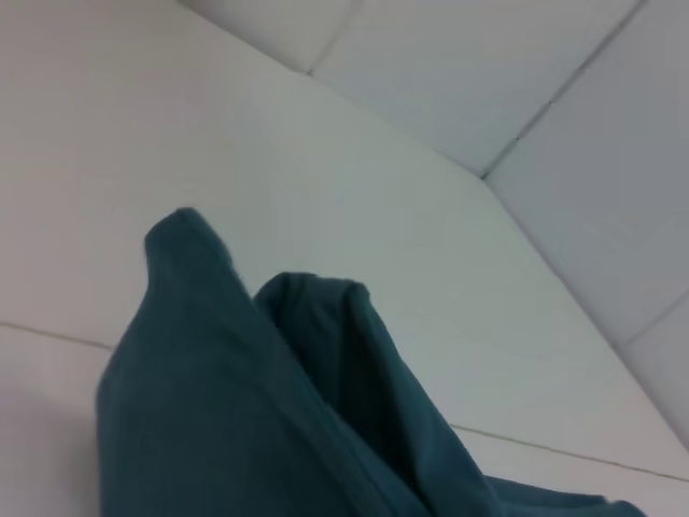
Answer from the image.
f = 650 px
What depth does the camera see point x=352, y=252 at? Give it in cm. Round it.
58

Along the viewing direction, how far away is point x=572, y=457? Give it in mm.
561

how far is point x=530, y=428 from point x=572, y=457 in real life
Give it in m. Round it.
0.05

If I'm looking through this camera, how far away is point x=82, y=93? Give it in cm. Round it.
48

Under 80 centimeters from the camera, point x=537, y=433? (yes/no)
Yes.

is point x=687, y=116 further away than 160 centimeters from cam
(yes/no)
No.

